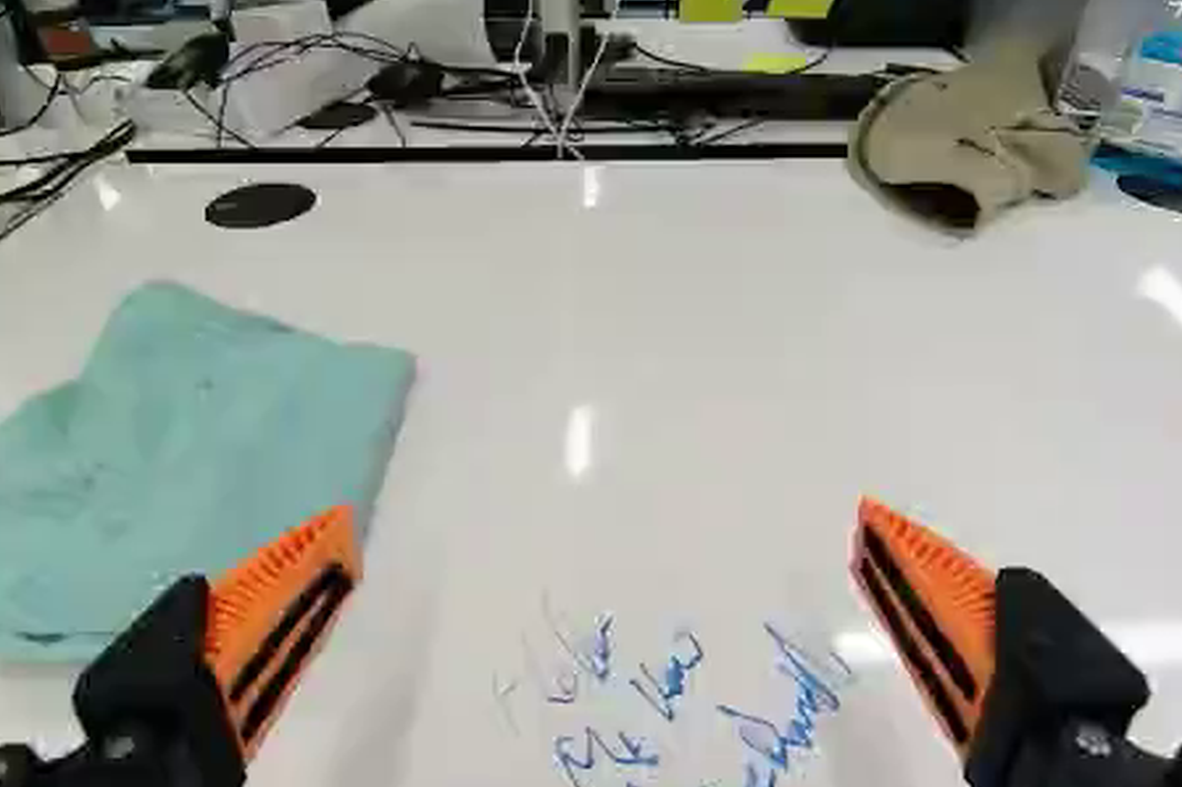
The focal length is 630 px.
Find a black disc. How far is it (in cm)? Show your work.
Position in the image: (254, 206)
Edges: (209, 206), (311, 206)
Size in pixels = 311 − 209 = 102 px
True size ≈ 8.5 cm
Depth = focal length × true size / size in pixels = 630 × 8.5 / 102 = 52.5 cm
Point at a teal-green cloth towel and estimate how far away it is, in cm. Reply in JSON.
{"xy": [214, 425], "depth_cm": 28.6}
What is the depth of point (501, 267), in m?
0.445
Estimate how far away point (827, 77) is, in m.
0.709
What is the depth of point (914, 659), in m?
0.146
